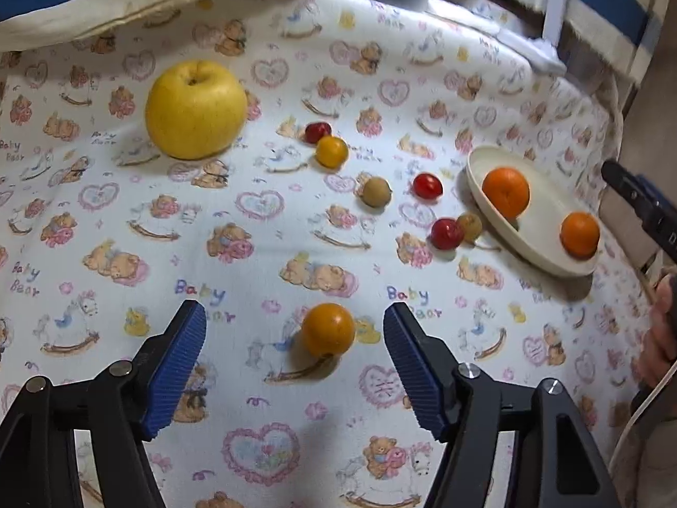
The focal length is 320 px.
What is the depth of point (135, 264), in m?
0.183
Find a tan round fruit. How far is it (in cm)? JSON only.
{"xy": [375, 196], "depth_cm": 23.9}
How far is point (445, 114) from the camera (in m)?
0.324
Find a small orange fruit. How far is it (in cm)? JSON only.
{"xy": [506, 189], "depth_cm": 23.9}
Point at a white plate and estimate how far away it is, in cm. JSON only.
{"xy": [538, 238], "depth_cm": 25.2}
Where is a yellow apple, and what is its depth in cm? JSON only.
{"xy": [197, 103], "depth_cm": 21.4}
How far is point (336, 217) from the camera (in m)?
0.237
